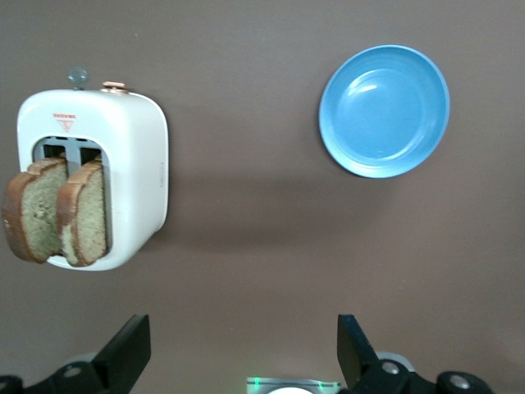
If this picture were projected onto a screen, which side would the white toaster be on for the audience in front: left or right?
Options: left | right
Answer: left
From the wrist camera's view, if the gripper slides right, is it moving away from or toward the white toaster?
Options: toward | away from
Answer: away from
